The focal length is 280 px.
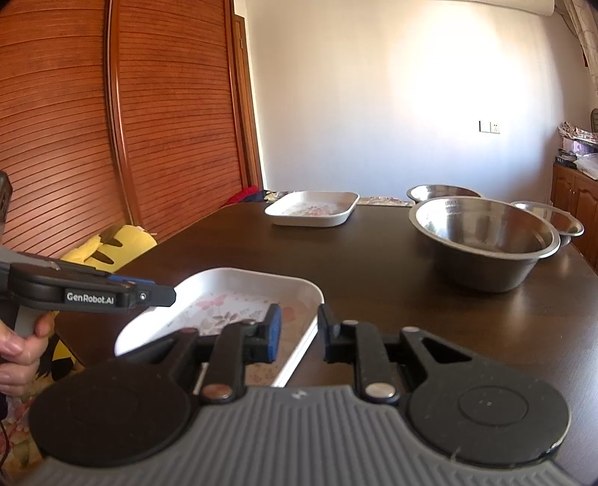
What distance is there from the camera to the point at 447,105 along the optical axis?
1620 mm

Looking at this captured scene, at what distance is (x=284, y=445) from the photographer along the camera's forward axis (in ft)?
0.133

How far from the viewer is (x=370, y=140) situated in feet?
6.516

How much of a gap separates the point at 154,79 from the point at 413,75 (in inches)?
67.95

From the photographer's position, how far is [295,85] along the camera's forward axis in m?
2.033

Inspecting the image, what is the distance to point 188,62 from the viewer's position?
929mm

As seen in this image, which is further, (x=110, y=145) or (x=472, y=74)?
(x=472, y=74)

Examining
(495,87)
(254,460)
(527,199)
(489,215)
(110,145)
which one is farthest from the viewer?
(527,199)

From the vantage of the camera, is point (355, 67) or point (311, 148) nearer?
point (355, 67)

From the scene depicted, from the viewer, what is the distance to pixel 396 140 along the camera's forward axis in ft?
6.245

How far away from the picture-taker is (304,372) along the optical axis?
0.175m

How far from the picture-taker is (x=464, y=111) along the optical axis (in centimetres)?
158.0

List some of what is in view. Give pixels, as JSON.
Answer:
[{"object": "small bowl", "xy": [560, 221]}]

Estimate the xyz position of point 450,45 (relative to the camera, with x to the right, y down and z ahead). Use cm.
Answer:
(109.0, -145.7, 139.8)

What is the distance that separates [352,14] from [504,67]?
1.229 m

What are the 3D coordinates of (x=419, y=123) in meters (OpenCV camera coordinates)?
(0.874, -0.901, 1.770)

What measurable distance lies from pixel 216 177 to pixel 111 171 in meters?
0.536

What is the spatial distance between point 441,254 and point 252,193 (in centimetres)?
126.9
